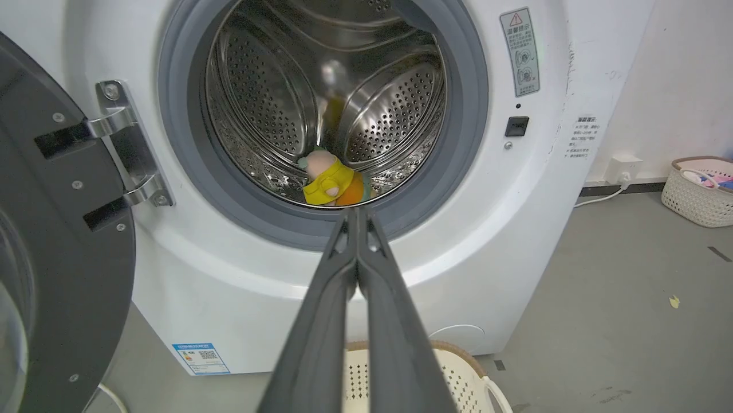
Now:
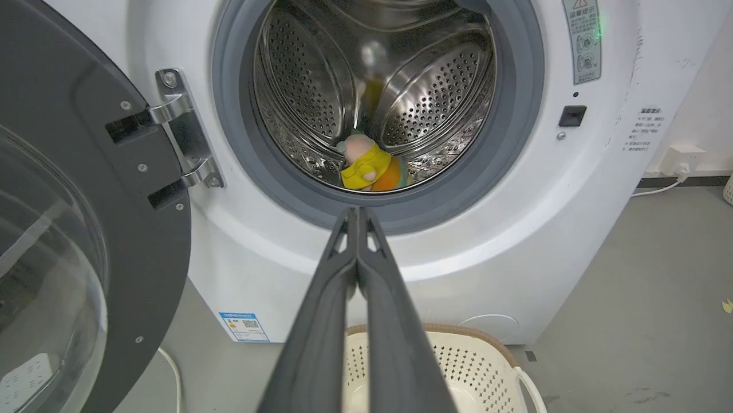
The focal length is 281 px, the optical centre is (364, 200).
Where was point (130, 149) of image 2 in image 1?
[63, 164]
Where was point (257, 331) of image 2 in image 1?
[217, 363]
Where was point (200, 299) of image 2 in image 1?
[150, 330]
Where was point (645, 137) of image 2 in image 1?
[583, 144]
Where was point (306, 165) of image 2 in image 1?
[268, 183]
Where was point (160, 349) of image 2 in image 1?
[107, 389]
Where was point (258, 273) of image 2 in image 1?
[214, 297]
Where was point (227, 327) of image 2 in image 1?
[182, 360]
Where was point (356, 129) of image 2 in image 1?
[319, 146]
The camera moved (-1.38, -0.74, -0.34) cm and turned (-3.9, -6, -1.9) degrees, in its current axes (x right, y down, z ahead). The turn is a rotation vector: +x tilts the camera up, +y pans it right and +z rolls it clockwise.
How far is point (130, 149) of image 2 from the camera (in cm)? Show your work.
In image 1: (63, 164)
Lens distortion: too large to triangulate
Depth by eye ≈ 25.1 cm
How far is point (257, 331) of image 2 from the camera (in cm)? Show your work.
In image 1: (217, 363)
Lens distortion: small
With the camera's turn undone = (217, 363) rotated by (3.9, 6, 1.9) degrees = (252, 328)
Parallax in x = 252 − 257 = -5 px, too small to triangulate
Depth by eye ≈ 55.3 cm
